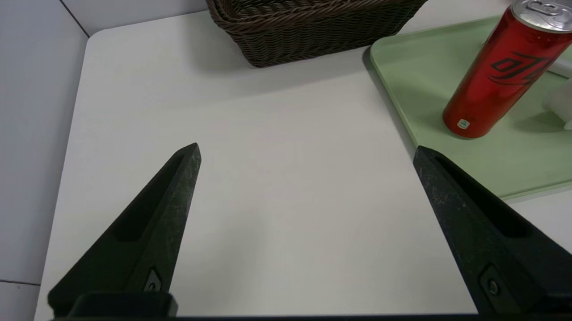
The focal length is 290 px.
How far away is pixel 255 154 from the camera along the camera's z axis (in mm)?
352

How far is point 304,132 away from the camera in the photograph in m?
0.36

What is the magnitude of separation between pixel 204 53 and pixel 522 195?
45.5 centimetres

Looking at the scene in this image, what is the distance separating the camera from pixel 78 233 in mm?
317

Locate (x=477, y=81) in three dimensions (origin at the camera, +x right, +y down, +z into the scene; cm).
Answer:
(18.9, -8.0, 28.1)

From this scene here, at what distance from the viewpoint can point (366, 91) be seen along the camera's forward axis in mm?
390

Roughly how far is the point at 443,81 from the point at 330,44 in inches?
6.37

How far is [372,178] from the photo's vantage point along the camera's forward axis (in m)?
0.33

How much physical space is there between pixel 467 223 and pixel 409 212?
0.772 ft

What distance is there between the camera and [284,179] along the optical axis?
33.4cm

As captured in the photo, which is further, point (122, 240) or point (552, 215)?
point (552, 215)

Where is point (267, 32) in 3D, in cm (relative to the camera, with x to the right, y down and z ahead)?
(-2.2, -15.2, 33.6)

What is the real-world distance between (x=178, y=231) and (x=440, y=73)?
1.372 ft

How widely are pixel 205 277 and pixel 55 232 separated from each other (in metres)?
0.18

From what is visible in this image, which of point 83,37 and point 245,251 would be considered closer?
point 245,251

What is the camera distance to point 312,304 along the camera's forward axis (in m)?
0.27

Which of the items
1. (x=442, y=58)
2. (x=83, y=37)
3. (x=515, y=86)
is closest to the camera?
(x=515, y=86)

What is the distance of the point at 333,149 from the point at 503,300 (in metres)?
0.28

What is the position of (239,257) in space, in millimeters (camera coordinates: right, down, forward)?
(-47, 97, 295)

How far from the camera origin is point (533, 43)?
0.23 meters

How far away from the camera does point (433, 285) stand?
27.1cm

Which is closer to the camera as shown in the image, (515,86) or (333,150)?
(515,86)

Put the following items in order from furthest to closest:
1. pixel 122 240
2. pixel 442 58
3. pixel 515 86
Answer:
pixel 442 58
pixel 515 86
pixel 122 240
